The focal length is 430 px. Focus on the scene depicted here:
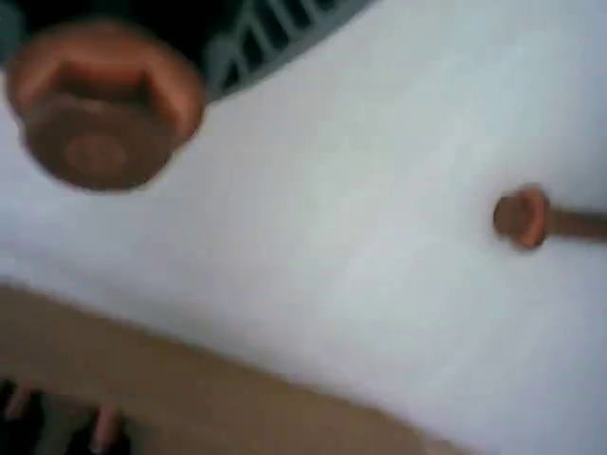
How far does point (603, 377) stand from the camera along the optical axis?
0.734 feet
